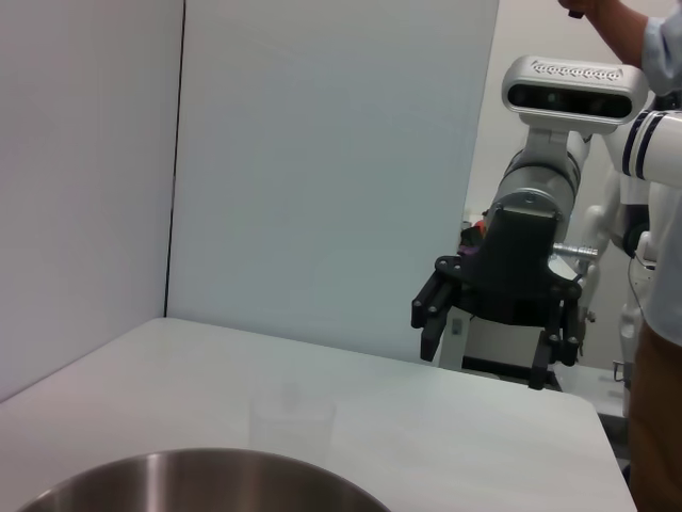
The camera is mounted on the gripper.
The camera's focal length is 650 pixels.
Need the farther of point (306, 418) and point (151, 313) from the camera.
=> point (151, 313)
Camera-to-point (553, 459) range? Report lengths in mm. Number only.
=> 655
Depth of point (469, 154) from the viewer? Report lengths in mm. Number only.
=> 811
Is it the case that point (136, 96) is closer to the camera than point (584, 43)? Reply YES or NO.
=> YES.
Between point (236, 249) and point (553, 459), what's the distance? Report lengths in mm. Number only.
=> 491
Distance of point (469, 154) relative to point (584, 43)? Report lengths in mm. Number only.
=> 2003
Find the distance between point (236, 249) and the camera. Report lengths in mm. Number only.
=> 915
